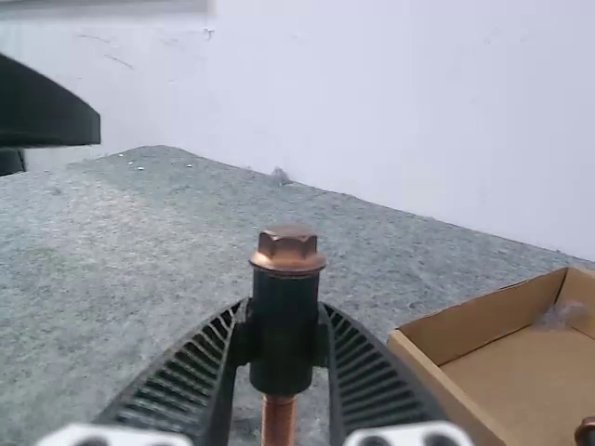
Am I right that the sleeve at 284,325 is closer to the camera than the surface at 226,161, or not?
yes

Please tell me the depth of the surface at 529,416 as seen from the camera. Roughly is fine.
24 cm

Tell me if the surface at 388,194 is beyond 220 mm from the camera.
yes

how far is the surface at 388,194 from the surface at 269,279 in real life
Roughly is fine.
43 cm

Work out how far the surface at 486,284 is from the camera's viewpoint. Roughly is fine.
37 cm

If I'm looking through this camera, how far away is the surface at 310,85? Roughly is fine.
55 cm

